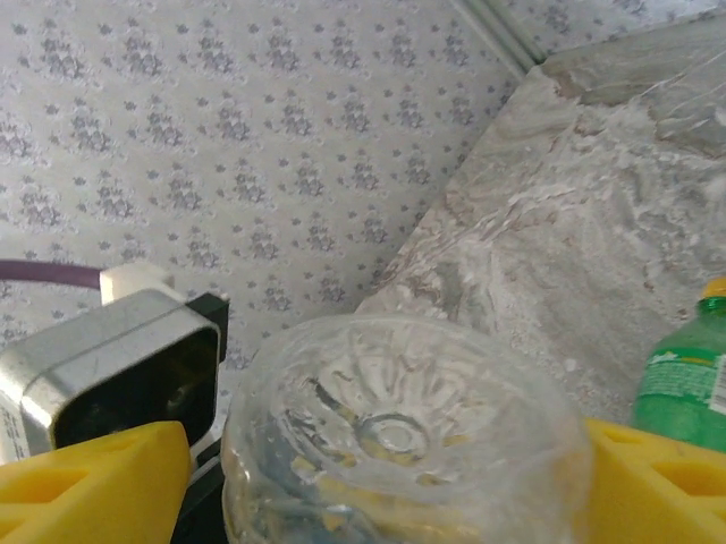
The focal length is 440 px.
Query: How far ahead, along the approach direction, is the green bottle at (678, 405) from the gripper fingers?
(1) 0.099 m
(2) 0.066 m
Result: 1
Query: does the tool need to go right to center on the green bottle at (678, 405)
(1) Yes
(2) No
Result: 1
